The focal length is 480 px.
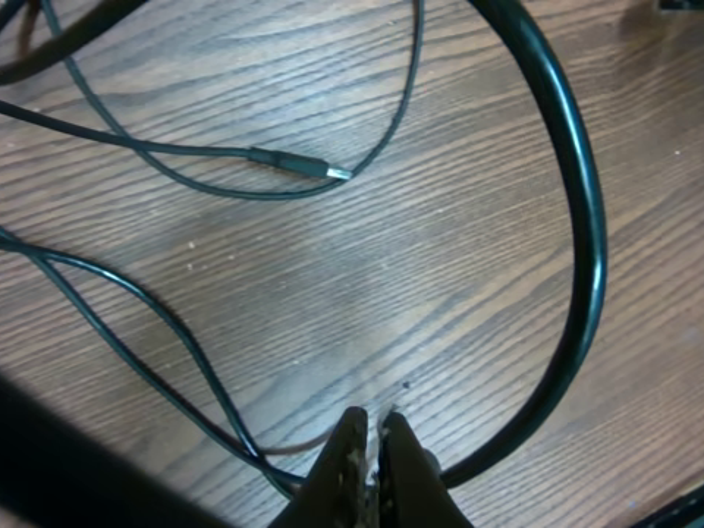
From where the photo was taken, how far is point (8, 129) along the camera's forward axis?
0.713ft

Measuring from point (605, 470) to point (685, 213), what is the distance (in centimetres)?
17.3

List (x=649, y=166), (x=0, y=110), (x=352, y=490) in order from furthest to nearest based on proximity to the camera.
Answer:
(x=649, y=166) → (x=0, y=110) → (x=352, y=490)

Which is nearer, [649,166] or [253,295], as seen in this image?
[253,295]

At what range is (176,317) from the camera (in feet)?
0.789

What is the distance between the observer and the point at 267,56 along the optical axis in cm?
23.1

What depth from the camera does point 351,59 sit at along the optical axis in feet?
0.782

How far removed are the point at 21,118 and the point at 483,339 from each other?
0.828 ft

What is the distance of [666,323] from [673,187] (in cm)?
8.7

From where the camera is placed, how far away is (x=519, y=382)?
279 millimetres

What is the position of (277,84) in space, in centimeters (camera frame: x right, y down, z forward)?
(-3.6, -8.7, 23.4)

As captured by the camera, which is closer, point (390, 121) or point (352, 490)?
point (352, 490)

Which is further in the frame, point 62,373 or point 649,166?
point 649,166

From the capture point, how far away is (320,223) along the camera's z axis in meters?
0.247

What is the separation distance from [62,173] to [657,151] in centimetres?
32.2

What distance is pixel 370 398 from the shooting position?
26.4cm

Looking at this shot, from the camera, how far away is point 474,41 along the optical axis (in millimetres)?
248

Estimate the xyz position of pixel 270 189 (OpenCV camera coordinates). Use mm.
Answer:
(-40, -37, 240)

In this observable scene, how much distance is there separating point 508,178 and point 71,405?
25.3cm

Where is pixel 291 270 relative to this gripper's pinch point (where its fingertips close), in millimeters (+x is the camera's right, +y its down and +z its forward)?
(-36, -31, 153)

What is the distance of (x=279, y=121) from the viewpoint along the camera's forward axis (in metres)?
0.236

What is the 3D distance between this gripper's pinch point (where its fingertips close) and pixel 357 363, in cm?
16.6

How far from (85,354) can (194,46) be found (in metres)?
0.155

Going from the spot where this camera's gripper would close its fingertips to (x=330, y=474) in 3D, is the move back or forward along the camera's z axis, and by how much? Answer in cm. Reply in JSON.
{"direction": "back", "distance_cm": 2.9}

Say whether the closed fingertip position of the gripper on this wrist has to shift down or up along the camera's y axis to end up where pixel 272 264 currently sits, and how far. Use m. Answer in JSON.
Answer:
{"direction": "up", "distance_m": 0.034}

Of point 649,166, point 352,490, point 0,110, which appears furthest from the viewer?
point 649,166

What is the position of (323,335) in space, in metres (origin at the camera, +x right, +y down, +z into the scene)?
(-0.015, 0.038, 0.255)
